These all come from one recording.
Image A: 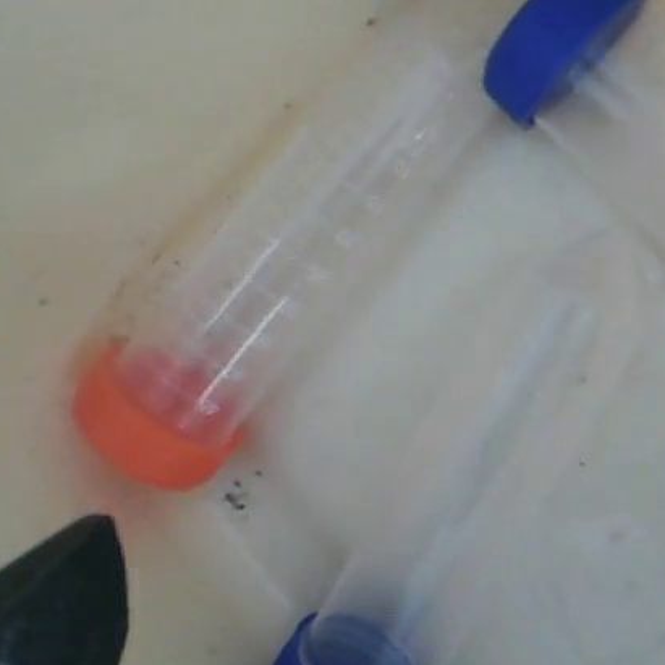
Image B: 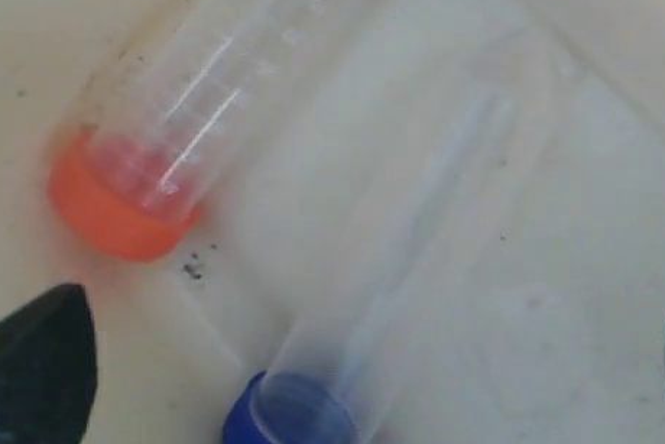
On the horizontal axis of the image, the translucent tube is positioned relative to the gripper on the left.
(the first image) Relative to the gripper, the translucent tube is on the left.
